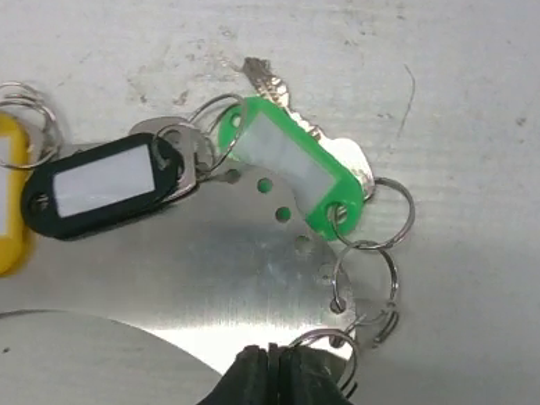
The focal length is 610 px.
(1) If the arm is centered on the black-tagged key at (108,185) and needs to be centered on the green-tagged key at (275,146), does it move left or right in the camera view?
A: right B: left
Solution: A: right
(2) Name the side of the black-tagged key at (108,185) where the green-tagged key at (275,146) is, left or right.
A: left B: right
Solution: B: right
